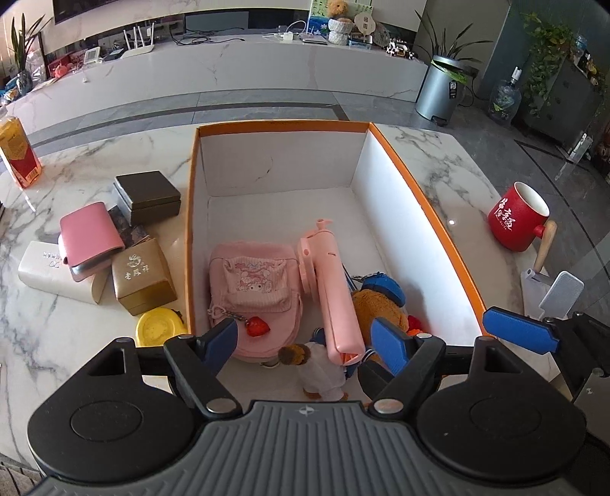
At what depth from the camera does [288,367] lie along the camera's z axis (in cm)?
25.4

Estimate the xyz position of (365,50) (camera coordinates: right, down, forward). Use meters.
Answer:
(0.347, -1.203, 1.330)

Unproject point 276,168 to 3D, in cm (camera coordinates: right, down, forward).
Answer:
(-3.7, -10.8, 34.2)

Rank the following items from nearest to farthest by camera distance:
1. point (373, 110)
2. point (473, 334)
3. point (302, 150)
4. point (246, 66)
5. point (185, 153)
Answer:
point (473, 334) < point (302, 150) < point (185, 153) < point (246, 66) < point (373, 110)

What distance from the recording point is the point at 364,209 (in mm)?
374

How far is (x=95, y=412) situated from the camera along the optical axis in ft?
0.155

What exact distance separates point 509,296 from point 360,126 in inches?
12.51

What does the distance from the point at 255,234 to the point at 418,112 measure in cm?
168.0

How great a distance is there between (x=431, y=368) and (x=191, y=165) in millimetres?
244

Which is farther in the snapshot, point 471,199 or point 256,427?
point 471,199

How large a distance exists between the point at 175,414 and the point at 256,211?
0.318 meters

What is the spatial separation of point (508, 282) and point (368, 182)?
0.262m

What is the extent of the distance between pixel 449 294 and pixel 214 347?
201 millimetres

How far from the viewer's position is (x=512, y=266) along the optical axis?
14.55 inches

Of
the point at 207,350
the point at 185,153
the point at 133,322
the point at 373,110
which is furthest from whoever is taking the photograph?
the point at 373,110

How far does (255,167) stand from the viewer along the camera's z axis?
33.1cm

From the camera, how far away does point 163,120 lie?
1.166 meters

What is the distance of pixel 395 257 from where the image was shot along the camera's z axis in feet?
1.009

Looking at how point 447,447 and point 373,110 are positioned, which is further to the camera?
point 373,110

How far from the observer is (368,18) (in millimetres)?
1257

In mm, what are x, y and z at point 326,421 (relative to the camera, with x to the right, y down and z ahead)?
(5, 37, 56)

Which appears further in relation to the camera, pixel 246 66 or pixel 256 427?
pixel 246 66

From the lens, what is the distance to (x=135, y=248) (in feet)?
0.848
